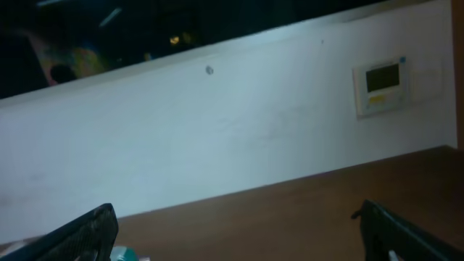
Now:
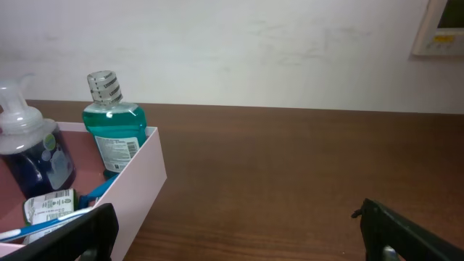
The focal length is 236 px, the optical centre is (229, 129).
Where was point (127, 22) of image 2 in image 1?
[113, 146]
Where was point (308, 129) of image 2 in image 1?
[296, 203]
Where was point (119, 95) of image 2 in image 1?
hidden
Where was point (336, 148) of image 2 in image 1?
[325, 218]
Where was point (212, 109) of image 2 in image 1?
[204, 203]
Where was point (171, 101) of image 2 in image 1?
[164, 204]
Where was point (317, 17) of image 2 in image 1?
[272, 106]
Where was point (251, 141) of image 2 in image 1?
[247, 231]
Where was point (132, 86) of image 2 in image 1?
[125, 200]
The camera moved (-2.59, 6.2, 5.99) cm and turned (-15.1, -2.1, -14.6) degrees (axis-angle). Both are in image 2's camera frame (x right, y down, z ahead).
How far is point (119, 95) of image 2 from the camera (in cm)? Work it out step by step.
Same point in image 1: hidden, so can't triangulate
Depth ≈ 28.9 cm
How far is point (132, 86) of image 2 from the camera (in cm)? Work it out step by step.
Same point in image 1: (125, 200)
Lens distortion: small
With the camera's turn undone = (125, 200) rotated by (15.1, 2.1, 14.6) degrees = (132, 110)
Disparity in y = 110 − 86 = 24 px
Pixels from centre = 110 − 129 = -19 px
Depth = (focal length × move down − pixels from centre × move ahead) / disparity = (236 × 6.2 − (-19) × 5.99) / 24 = (1463.2 − (-113.81)) / 24 = 1577.01 / 24 = 65.7 cm
